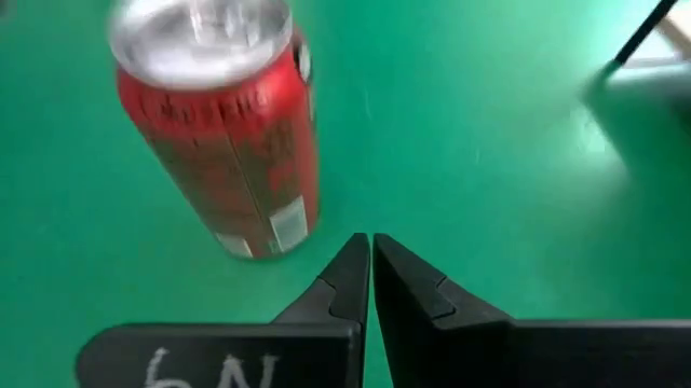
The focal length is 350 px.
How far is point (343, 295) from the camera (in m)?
0.066
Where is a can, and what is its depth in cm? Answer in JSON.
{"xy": [212, 54], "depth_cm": 10.1}
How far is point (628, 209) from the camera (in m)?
0.218
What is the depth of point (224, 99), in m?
0.098
